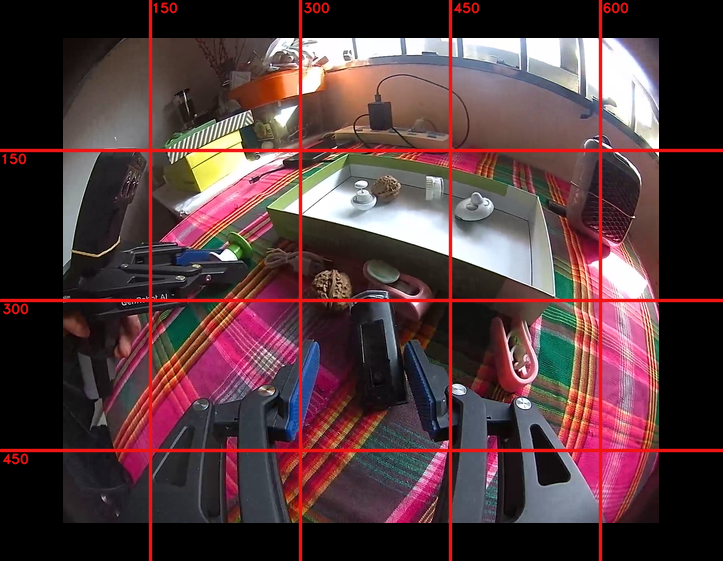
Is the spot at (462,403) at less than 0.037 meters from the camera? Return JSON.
{"answer": false}
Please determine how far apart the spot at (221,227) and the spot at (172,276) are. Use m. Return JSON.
{"answer_m": 0.177}
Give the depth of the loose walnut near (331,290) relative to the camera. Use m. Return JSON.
{"answer_m": 0.141}
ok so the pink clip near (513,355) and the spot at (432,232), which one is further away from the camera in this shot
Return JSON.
{"answer": "spot at (432,232)"}
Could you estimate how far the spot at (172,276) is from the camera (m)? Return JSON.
{"answer_m": 0.111}
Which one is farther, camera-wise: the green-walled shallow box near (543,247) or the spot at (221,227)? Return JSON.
{"answer": "spot at (221,227)"}
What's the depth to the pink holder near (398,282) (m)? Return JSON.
{"answer_m": 0.141}
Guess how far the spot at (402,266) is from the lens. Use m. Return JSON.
{"answer_m": 0.159}
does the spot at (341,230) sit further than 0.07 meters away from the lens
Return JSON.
{"answer": true}
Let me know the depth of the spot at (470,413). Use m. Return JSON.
{"answer_m": 0.062}
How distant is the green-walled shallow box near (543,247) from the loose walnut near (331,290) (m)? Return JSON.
{"answer_m": 0.172}
